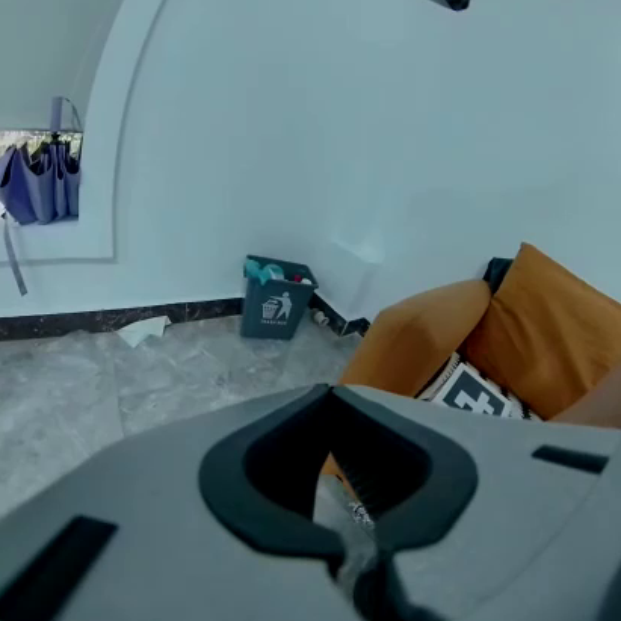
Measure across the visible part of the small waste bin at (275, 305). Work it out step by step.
Actual size ≈ 21.8 cm
Edges: (247, 295), (306, 304)
Apparent size = √((306 - 247)² + (304 - 295)²) = 60 px
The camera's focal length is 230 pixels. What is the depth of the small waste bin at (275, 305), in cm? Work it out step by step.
Distance from the camera = focal length × actual size / apparent size = 230 × 21.8 / 60 = 83.6 cm
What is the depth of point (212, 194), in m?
0.672
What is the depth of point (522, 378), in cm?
41.6
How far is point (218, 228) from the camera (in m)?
0.740
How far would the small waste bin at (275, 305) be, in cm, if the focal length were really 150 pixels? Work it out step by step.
Distance from the camera = focal length × actual size / apparent size = 150 × 21.8 / 60 = 54.5 cm
